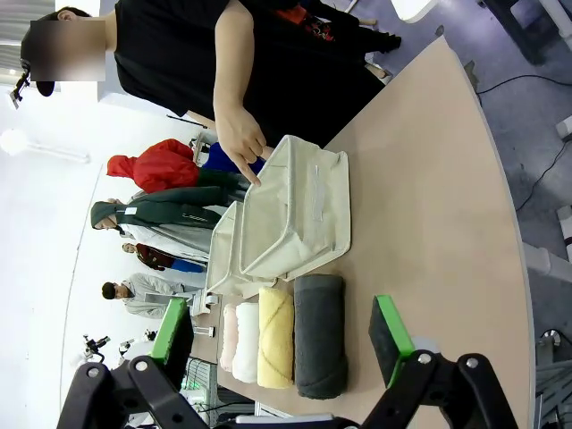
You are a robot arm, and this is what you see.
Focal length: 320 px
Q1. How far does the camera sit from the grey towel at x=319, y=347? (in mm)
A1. The camera is 479 millimetres from the grey towel at x=319, y=347.

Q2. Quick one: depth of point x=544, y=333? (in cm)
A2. 74.0 centimetres from the camera.

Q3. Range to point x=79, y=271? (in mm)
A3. 4004 millimetres, roughly.

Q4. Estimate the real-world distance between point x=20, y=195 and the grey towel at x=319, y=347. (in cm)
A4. Close to 549.5 centimetres.

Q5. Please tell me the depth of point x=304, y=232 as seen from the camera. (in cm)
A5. Its depth is about 53.4 centimetres.

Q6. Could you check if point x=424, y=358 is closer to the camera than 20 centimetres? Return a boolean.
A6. True

